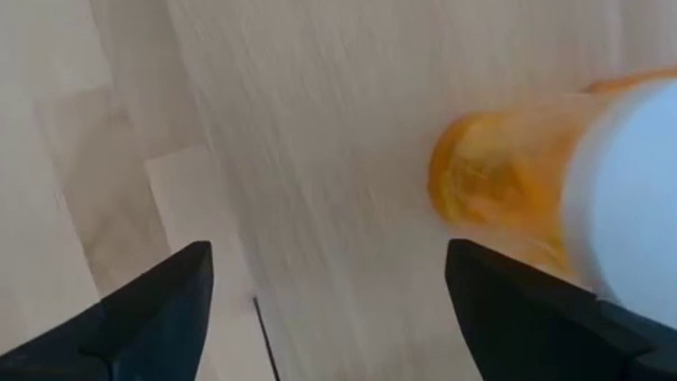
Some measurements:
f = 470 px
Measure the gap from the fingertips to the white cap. 6.4 cm
